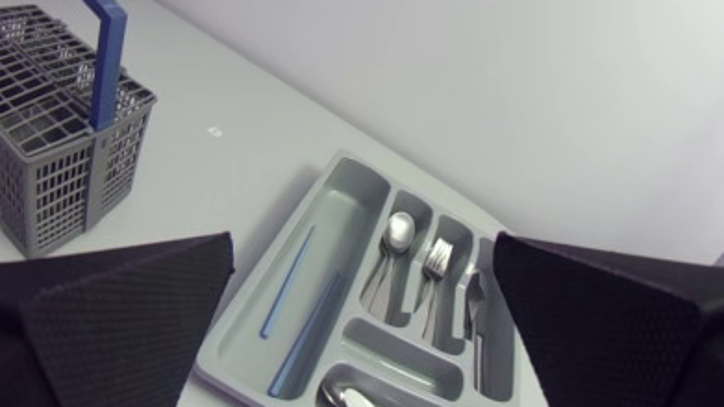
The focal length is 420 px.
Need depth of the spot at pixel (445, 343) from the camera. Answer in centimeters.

The camera is 43 centimeters from the spot at pixel (445, 343).

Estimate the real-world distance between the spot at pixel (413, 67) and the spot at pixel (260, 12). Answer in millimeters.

Approximately 315 millimeters.

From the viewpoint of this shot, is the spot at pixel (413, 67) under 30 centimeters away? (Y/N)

N

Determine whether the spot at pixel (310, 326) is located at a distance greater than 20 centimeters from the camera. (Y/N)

Y

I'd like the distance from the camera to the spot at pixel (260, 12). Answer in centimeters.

I'd say 73 centimeters.

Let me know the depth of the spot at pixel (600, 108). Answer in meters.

It's 0.65 meters away.

